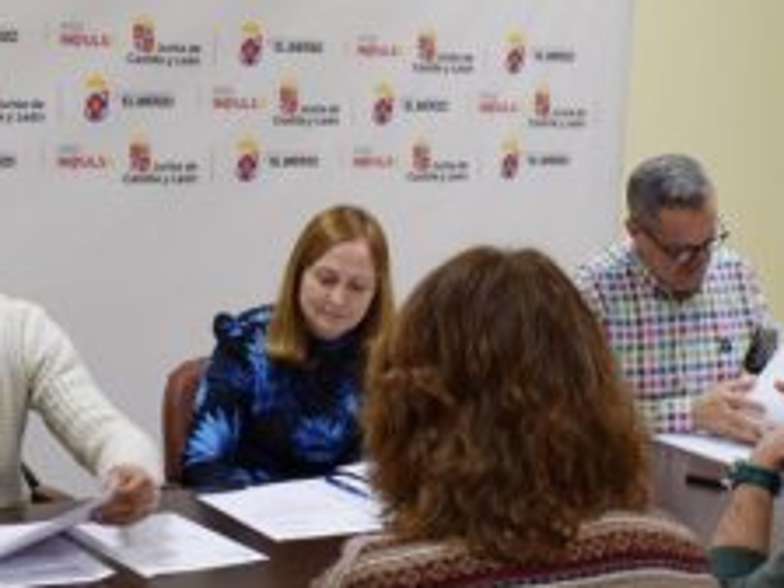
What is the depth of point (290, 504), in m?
2.961
